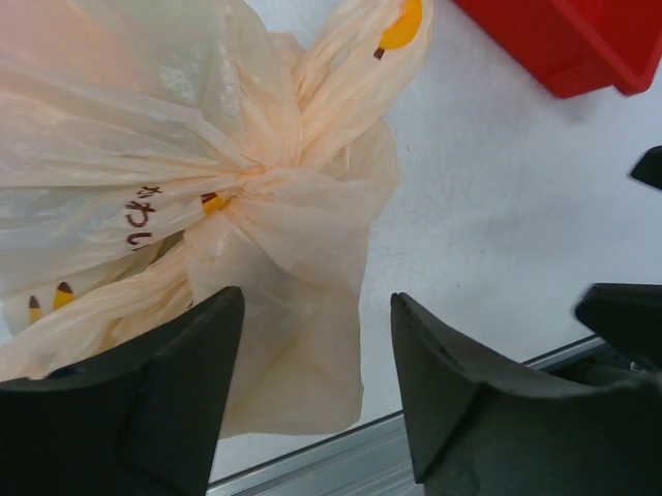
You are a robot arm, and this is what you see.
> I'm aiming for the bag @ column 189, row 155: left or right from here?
left
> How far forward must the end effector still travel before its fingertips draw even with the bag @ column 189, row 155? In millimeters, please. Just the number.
45
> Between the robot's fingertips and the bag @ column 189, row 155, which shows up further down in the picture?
the robot's fingertips
